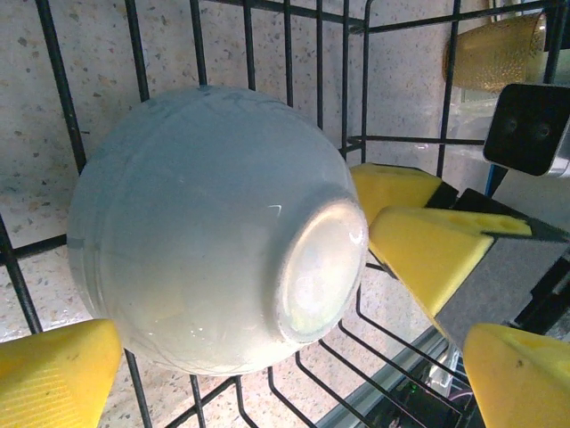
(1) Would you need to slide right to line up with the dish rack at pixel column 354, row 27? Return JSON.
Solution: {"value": true}
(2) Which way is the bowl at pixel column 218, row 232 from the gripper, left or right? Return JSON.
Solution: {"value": "left"}
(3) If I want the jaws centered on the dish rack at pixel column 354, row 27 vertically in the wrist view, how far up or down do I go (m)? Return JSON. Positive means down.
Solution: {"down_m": -0.079}
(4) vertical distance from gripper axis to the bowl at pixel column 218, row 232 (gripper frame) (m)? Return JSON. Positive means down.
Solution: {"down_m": -0.028}
